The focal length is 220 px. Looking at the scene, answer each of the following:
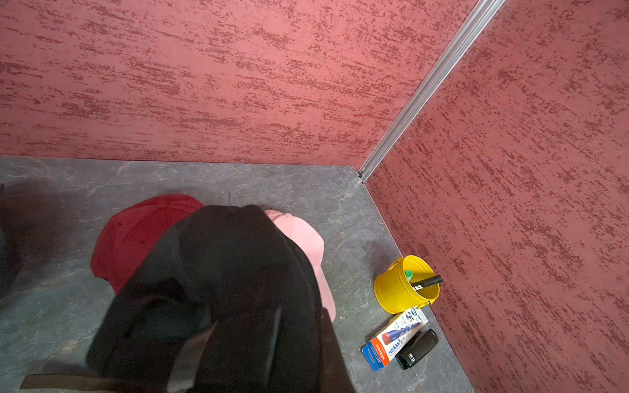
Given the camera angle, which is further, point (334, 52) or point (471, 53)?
point (471, 53)

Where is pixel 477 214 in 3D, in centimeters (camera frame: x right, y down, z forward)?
(40.7, 4.4, 54.3)

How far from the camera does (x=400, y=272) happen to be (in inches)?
19.14

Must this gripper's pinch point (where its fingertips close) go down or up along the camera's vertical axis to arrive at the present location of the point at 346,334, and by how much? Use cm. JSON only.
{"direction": "down", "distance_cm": 22.8}

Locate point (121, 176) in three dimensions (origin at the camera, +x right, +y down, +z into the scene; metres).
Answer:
(-0.416, -0.038, 0.480)

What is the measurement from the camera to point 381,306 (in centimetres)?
53.8

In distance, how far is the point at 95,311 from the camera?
0.342 metres

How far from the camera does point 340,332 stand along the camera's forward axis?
1.531 ft

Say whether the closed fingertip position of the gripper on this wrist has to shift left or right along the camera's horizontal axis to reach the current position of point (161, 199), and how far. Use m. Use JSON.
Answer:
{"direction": "left", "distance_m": 0.262}

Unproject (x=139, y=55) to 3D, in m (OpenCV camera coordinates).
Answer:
(-0.297, -0.224, 0.379)

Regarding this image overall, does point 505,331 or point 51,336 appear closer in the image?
point 51,336

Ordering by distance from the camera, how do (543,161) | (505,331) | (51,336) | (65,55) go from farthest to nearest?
1. (505,331)
2. (543,161)
3. (65,55)
4. (51,336)

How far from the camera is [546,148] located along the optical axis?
0.435m

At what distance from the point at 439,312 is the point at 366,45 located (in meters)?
0.687

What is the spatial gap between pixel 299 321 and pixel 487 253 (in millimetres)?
619

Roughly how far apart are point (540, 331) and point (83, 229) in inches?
35.45

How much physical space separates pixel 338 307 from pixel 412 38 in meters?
0.608

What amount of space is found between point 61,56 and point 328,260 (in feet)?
1.995

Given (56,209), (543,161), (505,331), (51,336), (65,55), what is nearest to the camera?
(51,336)

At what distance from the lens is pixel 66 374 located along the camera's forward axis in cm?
29.7

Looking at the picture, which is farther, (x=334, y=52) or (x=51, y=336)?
(x=334, y=52)

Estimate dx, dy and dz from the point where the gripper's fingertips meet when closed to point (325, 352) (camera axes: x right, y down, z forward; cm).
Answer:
(0.4, -0.4, -2.6)

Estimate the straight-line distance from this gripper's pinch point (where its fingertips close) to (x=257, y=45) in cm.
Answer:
46.8

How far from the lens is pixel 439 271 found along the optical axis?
62.8 cm

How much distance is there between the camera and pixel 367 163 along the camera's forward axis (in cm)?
84.1

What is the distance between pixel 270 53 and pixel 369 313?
1.877ft

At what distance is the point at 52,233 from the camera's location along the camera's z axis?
1.239 ft
